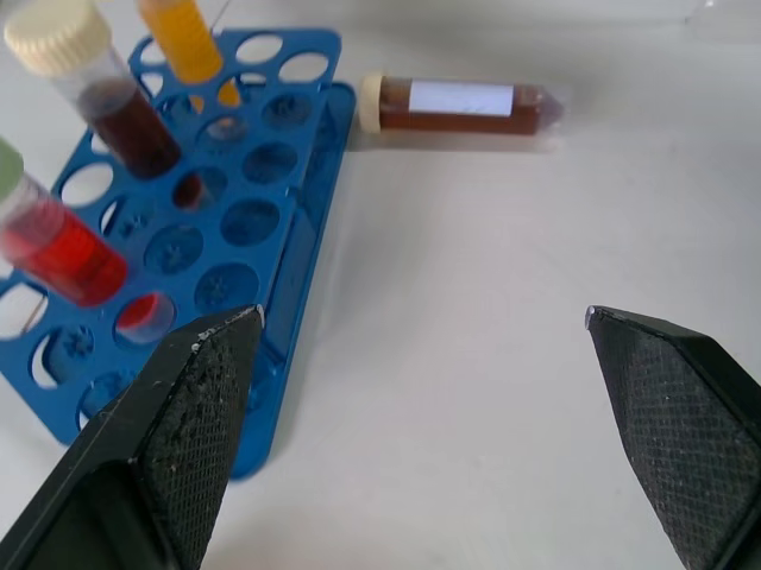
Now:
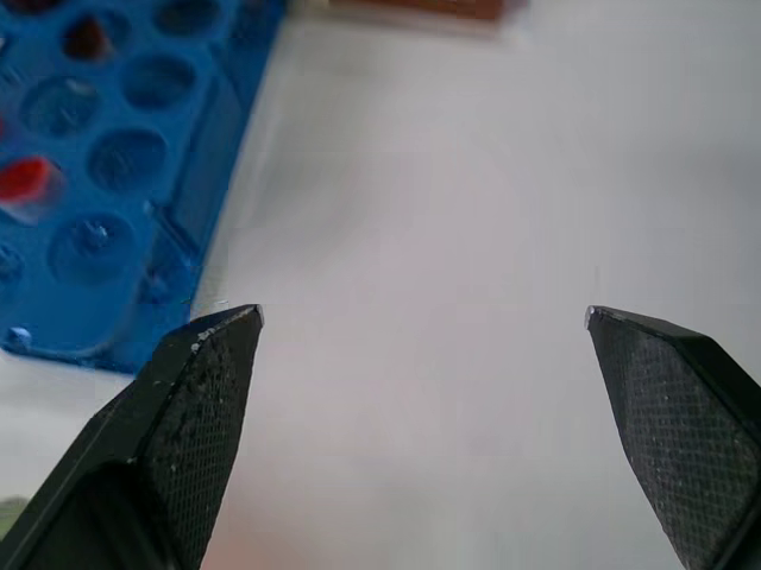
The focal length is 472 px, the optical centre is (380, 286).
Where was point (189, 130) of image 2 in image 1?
[275, 261]
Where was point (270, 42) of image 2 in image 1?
[336, 173]
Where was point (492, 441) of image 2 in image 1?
[572, 539]
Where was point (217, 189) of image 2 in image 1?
[297, 305]
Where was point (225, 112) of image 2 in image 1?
[302, 239]
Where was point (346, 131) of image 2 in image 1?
[407, 244]
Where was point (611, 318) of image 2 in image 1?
on the gripper
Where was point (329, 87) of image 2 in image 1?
[389, 206]
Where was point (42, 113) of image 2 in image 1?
[158, 255]
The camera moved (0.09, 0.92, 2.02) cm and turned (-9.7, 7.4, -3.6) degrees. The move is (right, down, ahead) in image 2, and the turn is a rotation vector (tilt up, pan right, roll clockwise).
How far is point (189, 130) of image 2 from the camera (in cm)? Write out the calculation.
Match in image 1: (275, 261)
Lens distortion: small
With the camera's turn undone = (275, 261) rotated by (9.7, -7.4, 3.6) degrees = (210, 168)
Disparity in y = 168 - 130 = 38 px
Pixels from centre = 168 - 286 = -118 px
Depth = (focal length × move down - pixels from centre × move ahead) / disparity = (472 × 0.92 - (-118) × 2.02) / 38 = (434.24 - (-238.36)) / 38 = 672.6 / 38 = 17.7 cm
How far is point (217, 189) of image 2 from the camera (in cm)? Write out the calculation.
Match in image 1: (297, 305)
Lens distortion: small
With the camera's turn undone = (297, 305) rotated by (9.7, -7.4, 3.6) degrees = (233, 217)
Disparity in y = 217 - 189 = 28 px
Pixels from centre = 217 - 286 = -69 px
Depth = (focal length × move down - pixels from centre × move ahead) / disparity = (472 × 0.92 - (-69) × 2.02) / 28 = (434.24 - (-139.38)) / 28 = 573.62 / 28 = 20.5 cm
